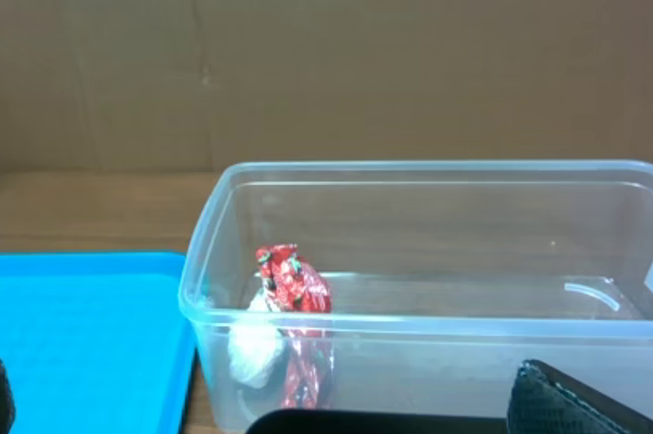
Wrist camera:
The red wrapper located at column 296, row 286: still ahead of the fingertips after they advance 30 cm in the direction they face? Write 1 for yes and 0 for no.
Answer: 0
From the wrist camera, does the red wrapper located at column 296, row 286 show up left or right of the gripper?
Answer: right
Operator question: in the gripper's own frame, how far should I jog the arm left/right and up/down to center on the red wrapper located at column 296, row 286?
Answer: 2.6 cm to the right, 13.9 cm down
